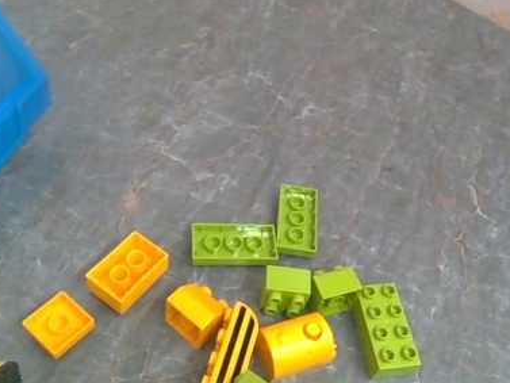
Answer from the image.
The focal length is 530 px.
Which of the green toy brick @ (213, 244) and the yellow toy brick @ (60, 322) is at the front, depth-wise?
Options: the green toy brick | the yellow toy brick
the yellow toy brick
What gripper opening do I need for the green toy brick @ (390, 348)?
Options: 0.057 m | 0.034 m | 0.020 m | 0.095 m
0.034 m
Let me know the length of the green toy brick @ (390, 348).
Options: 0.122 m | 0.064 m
0.064 m
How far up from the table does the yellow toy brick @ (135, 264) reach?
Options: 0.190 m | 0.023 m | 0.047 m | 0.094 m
0.023 m
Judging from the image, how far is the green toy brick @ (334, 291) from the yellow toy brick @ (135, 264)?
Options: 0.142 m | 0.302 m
0.142 m
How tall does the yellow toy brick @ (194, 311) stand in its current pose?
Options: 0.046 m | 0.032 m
0.032 m
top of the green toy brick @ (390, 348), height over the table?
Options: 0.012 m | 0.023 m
0.023 m
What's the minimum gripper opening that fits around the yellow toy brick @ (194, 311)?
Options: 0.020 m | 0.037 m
0.037 m
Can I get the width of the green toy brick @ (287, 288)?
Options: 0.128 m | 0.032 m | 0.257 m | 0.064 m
0.032 m
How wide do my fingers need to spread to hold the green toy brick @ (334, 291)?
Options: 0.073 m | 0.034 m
0.034 m
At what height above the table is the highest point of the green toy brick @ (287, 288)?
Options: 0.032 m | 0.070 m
0.032 m
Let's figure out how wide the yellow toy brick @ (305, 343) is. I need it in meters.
0.034 m.
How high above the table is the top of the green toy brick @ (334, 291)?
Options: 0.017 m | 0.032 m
0.032 m
